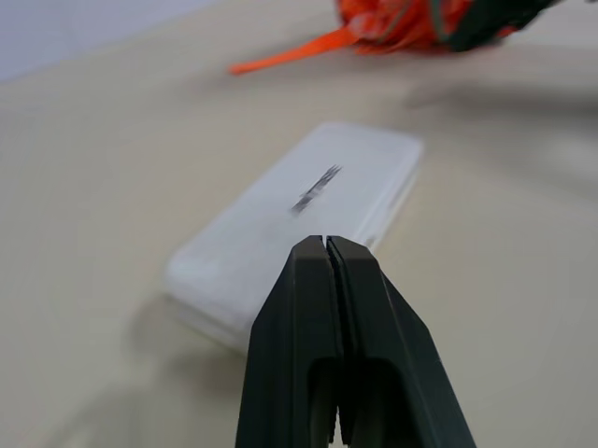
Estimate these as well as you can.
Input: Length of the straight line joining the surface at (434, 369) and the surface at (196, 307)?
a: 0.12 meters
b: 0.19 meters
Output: a: 0.12 meters
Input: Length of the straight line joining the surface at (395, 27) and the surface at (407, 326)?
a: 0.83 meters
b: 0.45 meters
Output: b: 0.45 meters
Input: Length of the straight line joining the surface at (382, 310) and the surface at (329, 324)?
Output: 0.01 meters.
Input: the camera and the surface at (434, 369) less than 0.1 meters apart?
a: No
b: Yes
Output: b: Yes
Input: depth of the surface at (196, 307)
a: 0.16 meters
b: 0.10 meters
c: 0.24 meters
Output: a: 0.16 meters
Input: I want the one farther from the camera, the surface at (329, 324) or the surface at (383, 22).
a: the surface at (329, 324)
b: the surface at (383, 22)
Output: b: the surface at (383, 22)
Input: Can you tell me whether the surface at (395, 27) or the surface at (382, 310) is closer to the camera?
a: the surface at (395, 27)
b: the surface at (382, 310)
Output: b: the surface at (382, 310)
